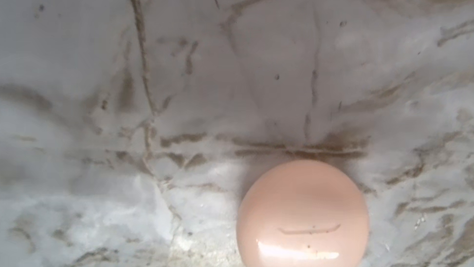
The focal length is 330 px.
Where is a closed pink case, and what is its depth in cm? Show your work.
Position in the image: (303, 228)
Edge pixels: (236, 228), (369, 228)
Apparent size = 369 − 236 = 133 px
Physical size ≈ 4.8 cm
Depth = focal length × physical size / apparent size = 330 × 4.8 / 133 = 11.9 cm
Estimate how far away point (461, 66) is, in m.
0.126
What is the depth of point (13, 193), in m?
0.119
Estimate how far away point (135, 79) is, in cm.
11.4
